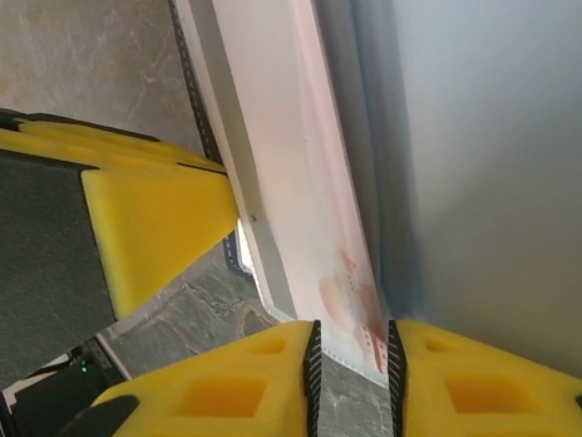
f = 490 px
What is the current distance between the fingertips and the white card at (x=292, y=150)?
4 cm.
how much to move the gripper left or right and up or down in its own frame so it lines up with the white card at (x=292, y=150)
Left: 1 cm, then up: 3 cm.
